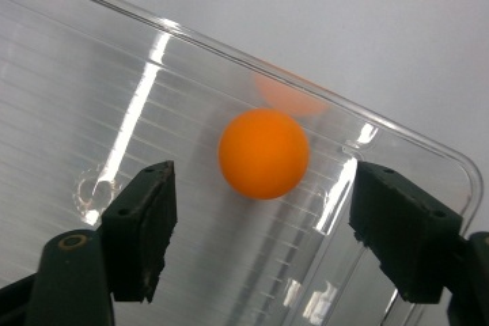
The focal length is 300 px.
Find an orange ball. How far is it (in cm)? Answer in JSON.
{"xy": [264, 154], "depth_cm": 12.1}
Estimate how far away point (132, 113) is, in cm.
16.2
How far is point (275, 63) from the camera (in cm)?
16.0
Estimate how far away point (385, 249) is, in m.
0.086
